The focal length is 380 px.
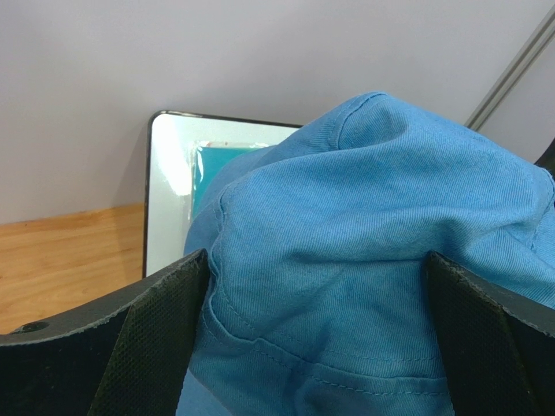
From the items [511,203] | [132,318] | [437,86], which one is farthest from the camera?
[437,86]

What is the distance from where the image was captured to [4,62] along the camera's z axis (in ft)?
1.45

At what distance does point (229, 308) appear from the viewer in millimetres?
131

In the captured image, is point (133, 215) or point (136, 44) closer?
point (136, 44)

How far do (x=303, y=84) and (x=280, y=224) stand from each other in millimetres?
529

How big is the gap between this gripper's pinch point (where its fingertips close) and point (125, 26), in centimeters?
42.6

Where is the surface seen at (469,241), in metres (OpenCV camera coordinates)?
(0.066, 0.011, 0.121)

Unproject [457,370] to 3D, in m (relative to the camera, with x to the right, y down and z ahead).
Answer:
(0.054, 0.049, 0.107)

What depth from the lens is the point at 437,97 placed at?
0.77 metres

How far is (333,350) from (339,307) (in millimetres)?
16

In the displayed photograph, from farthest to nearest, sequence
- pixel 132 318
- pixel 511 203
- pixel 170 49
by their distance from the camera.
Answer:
1. pixel 170 49
2. pixel 511 203
3. pixel 132 318

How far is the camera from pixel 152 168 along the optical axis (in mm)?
556

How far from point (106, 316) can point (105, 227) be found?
0.62 meters

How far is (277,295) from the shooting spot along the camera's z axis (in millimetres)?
128

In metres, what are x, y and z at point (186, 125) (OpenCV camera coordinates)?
(-0.130, -0.120, 0.560)

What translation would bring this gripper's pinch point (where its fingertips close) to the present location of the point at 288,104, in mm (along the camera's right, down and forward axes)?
(4, -194, 489)

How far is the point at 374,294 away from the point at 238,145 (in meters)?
0.46

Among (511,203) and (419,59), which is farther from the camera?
(419,59)

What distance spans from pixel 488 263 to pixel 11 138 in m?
0.58

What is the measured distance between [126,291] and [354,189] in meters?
0.08

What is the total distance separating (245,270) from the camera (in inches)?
5.02

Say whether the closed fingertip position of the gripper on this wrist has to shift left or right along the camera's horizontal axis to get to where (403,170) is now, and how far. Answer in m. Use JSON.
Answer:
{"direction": "right", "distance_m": 0.029}

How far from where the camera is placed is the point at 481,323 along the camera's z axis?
0.09m

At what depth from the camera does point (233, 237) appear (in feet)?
0.43

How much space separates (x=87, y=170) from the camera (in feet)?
1.98

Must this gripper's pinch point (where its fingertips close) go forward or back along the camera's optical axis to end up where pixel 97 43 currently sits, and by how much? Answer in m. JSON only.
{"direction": "forward", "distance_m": 0.311}

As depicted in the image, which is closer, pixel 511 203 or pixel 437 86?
pixel 511 203
